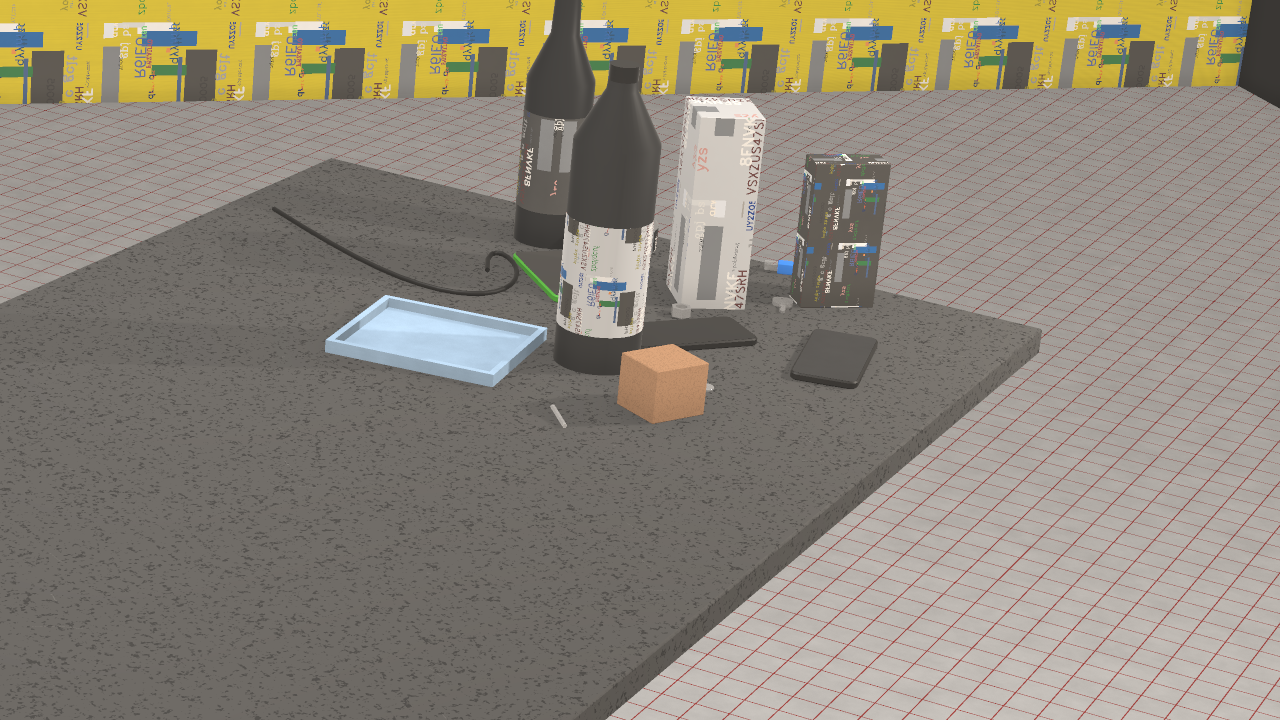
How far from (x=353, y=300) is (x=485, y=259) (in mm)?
206

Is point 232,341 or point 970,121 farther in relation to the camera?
point 970,121

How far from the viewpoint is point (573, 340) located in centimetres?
330.4

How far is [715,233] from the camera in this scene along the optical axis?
3496mm

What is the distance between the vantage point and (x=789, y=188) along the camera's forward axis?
262.12 inches

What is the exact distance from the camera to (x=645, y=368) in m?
3.19

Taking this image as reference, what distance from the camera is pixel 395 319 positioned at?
339.5 cm

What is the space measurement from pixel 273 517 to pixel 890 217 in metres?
3.75

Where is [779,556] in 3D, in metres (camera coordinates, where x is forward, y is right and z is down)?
(2.954, 0.125, 0.176)

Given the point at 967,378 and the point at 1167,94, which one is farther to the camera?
the point at 1167,94

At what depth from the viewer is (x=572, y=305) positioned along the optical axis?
3.29m

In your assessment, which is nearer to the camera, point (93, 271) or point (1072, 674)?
point (93, 271)

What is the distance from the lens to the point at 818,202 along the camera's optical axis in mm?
3519

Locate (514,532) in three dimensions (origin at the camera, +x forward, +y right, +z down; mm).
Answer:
(2920, -111, 152)

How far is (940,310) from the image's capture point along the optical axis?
3.60 metres

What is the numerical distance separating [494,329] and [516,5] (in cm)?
369.5

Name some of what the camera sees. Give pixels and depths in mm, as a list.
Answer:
- plug (779, 266): 3656 mm
- nut (681, 310): 3487 mm

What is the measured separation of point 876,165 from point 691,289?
0.24 meters
